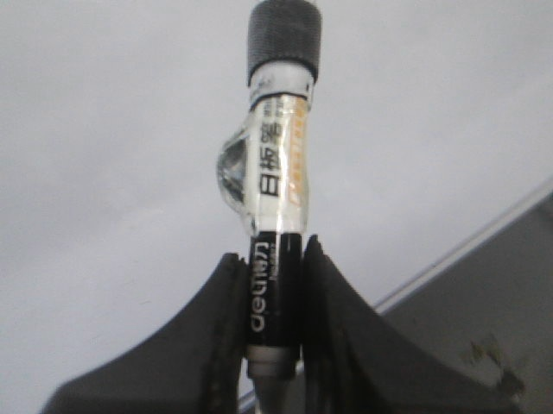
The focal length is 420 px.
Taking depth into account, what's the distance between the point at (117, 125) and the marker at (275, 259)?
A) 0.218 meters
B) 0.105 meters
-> A
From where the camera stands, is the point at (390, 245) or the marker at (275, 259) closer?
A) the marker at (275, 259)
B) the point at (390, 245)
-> A
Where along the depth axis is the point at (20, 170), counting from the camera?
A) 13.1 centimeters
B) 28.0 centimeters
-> B
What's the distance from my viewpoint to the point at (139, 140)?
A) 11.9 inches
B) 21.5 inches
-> A
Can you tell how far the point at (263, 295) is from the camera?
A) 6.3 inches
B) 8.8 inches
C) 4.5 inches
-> C
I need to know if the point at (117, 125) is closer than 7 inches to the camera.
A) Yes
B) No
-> B
